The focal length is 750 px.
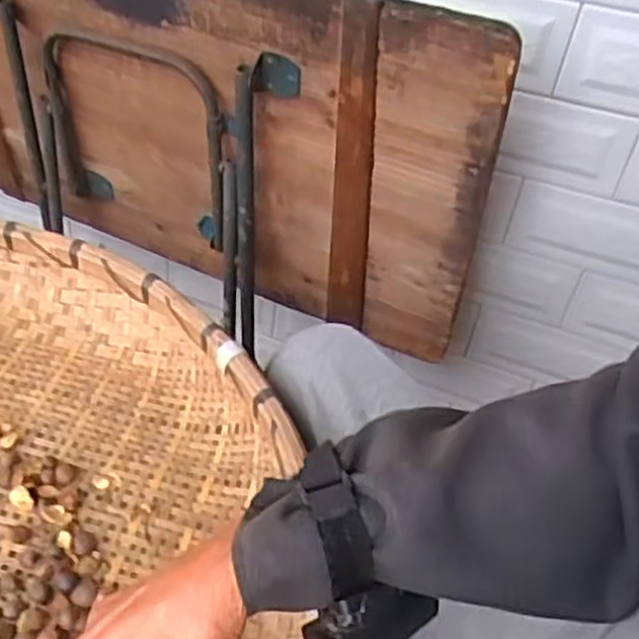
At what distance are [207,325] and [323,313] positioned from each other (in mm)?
430

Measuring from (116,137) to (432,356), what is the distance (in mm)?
517

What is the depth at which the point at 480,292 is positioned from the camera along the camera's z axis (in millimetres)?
1049

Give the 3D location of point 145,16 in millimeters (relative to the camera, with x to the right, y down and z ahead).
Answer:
(-203, -349, 869)

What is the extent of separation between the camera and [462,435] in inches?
15.40

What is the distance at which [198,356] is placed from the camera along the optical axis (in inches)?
26.45

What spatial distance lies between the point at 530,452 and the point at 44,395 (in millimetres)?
448

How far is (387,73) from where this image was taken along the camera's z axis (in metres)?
0.764

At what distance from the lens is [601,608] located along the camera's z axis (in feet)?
1.331

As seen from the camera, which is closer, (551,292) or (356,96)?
(356,96)

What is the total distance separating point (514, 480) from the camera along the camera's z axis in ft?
1.239

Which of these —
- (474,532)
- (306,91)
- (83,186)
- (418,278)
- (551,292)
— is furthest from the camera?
(83,186)

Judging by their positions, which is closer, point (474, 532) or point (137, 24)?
point (474, 532)

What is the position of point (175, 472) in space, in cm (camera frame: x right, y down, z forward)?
(-11.8, 12.6, 60.5)

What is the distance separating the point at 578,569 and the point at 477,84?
18.99 inches

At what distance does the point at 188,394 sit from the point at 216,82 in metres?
0.403

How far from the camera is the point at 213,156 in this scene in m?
0.913

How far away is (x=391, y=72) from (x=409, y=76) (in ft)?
0.062

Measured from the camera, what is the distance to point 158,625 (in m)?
0.365

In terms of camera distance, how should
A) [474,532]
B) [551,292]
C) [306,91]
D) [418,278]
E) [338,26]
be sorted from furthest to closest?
1. [551,292]
2. [418,278]
3. [306,91]
4. [338,26]
5. [474,532]

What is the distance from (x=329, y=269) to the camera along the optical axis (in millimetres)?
961

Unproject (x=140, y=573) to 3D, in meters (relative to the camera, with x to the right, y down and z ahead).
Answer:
(-0.132, 0.187, 0.536)

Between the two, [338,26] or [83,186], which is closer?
[338,26]
